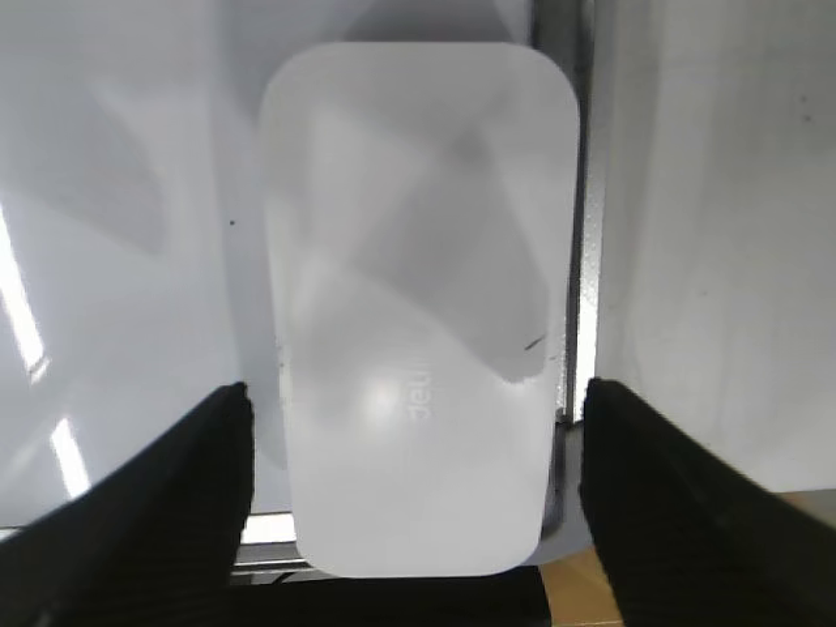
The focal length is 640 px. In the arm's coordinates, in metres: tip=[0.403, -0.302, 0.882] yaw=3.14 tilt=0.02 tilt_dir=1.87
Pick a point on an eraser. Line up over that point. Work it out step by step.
Eraser: at (418, 307)
Where the gripper would land: (411, 346)
Gap right in the image ~ 0.001 m
Gap up in the image ~ 0.009 m
Image right, in the arm's axes = (cos(yaw), sin(yaw)) = (cos(3.14), sin(3.14)) = (-1.000, 0.002)
Image up, in the arm's axes = (-sin(yaw), cos(yaw)) = (-0.002, -1.000)
Move = gap right * image right + gap up * image up = 0.001 * (-1.000, 0.002) + 0.009 * (-0.002, -1.000) = (-0.001, -0.009) m
New position = tip + move = (0.403, -0.302) + (-0.001, -0.009) = (0.402, -0.311) m
Distance to move = sqrt((-0.001)**2 + (-0.009)**2) = 0.009 m
Lined up to begin with (within 0.02 m)? 0.009 < 0.02, so yes
